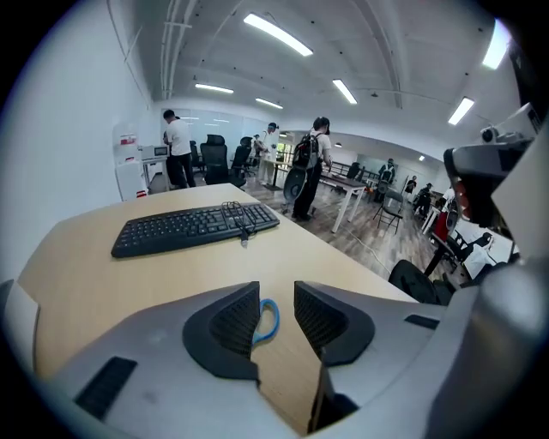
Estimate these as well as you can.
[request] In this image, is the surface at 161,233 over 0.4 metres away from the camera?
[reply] no
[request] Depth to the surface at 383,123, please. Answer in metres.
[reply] 2.859 metres
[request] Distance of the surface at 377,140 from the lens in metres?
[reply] 3.268 metres
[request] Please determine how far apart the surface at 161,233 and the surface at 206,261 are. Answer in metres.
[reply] 0.140 metres
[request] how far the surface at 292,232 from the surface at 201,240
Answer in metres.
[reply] 0.238 metres
